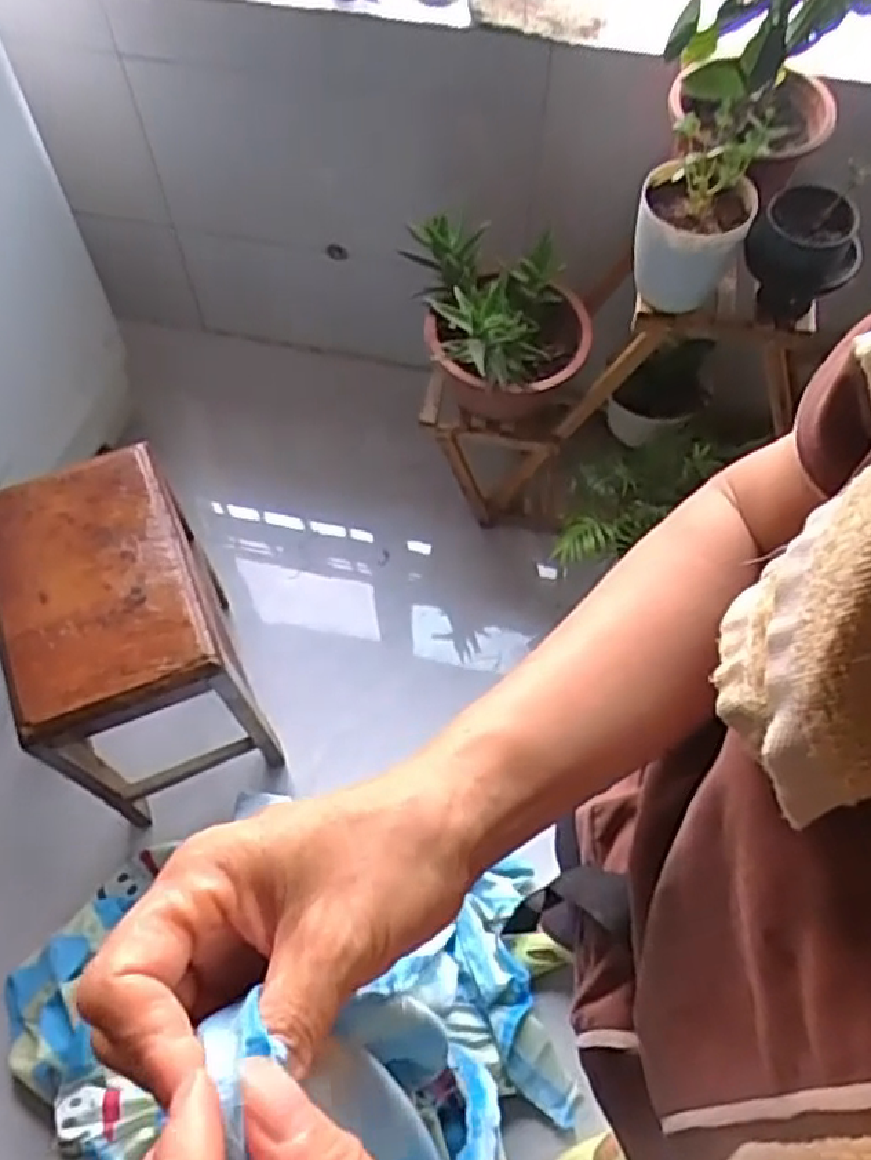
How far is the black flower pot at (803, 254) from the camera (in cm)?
113.7
